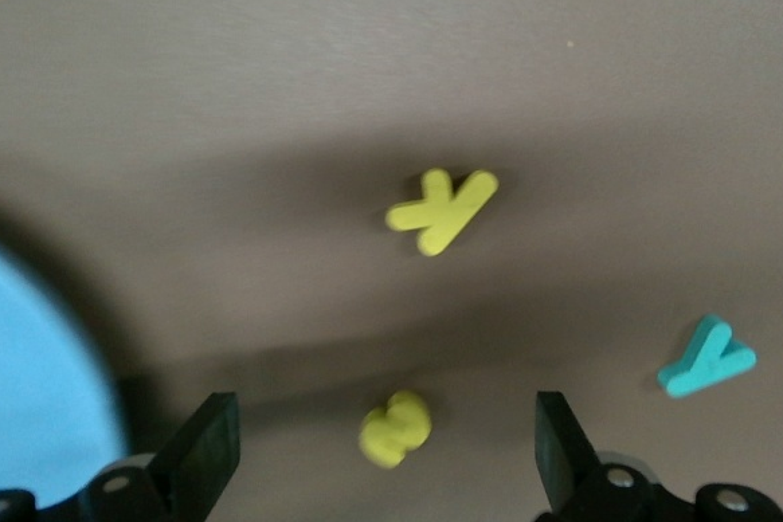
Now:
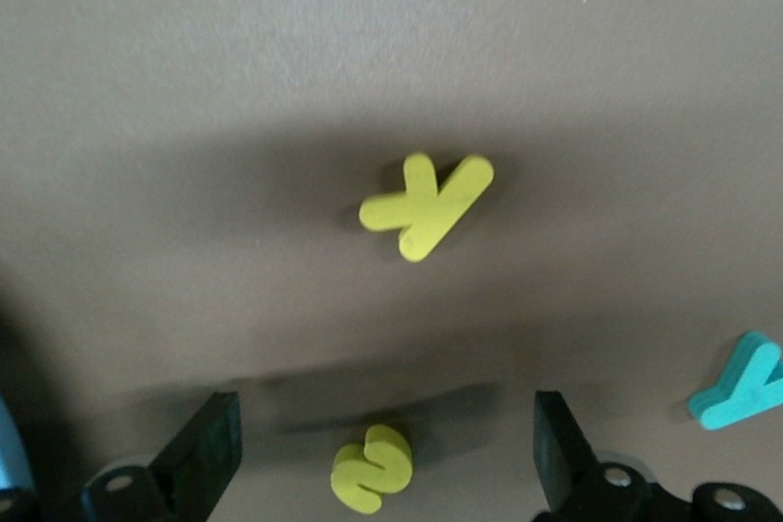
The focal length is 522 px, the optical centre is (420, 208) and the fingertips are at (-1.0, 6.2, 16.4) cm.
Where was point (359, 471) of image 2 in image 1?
[383, 430]
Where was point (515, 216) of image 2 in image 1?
[514, 218]
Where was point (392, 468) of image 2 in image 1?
[411, 428]
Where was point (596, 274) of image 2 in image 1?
[582, 266]
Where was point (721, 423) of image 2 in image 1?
[684, 391]
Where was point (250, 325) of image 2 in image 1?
[298, 306]
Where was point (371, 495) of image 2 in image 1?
[393, 451]
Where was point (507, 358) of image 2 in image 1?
[509, 336]
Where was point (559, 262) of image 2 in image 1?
[551, 256]
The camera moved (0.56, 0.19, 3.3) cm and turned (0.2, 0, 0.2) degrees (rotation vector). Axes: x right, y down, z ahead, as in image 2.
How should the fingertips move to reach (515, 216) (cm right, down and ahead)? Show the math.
Same point in image 1: (514, 218)
Lens distortion: small
Corrected for the turn = (514, 218) rotated by (-0.2, 0, -0.2) degrees = (514, 219)
Disparity in y = 219 - 216 = 3 px, too small to triangulate
Depth by eye ≈ 14.6 cm
Right of the camera = (x - centre x) × depth / focal length = (515 - 420) × 14.6 / 522 = 2.7 cm
Down from the camera = (y - centre y) × depth / focal length = (216 - 208) × 14.6 / 522 = 0.2 cm
Offset = (right, down, depth) - fingertips = (2.7, 0.2, 14.6) - (-1.0, 6.2, 16.4) = (3.7, -6.0, -1.8) cm
Would the fingertips close on that exact spot? no
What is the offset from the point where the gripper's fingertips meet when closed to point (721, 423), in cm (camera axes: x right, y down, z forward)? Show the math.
Same point in image 1: (684, 391)
Lens distortion: small
Corrected for the turn = (684, 391) rotated by (-0.2, 0, -0.2) degrees = (685, 392)
Disparity in x = 685 - 721 = -36 px
Pixels from centre = 685 - 420 = 265 px
Depth = (focal length × move right - pixels from centre × move ahead) / disparity = (522 × 0.56 - 265 × 3.3) / (-36) = (292.32 - 874.5) / (-36) = -582.18 / (-36) = 16.2 cm
Right of the camera ≈ 9.5 cm
Down from the camera ≈ 6.8 cm
Offset = (right, down, depth) - fingertips = (9.5, 6.8, 16.2) - (-1.0, 6.2, 16.4) = (10.5, 0.6, -0.2) cm
Would the fingertips close on that exact spot? no
